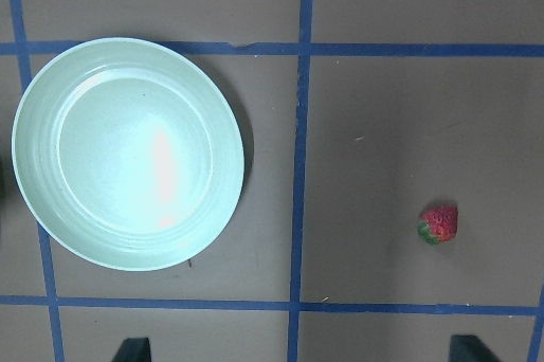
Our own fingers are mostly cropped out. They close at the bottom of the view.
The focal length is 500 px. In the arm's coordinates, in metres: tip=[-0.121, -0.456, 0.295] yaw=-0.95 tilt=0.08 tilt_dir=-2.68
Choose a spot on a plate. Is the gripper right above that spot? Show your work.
Plate: pixel (129, 147)
Where the gripper would land: (287, 177)
Error right in the image ≈ -0.138 m
Error up in the image ≈ 0.029 m
Image right, in the arm's axes = (cos(yaw), sin(yaw)) = (cos(-0.95), sin(-0.95)) = (0.582, -0.813)
Image up, in the arm's axes = (-sin(yaw), cos(yaw)) = (0.813, 0.582)
Move = error right · image right + error up · image up = -0.138 · (0.582, -0.813) + 0.029 · (0.813, 0.582) = (-0.057, 0.129) m
Target = tip + move = (-0.121, -0.456) + (-0.057, 0.129) = (-0.178, -0.327) m
Length of the move = √((-0.057)² + 0.129²) = 0.141 m
Lined up (within 0.02 m)? 0.141 ≥ 0.02, so no
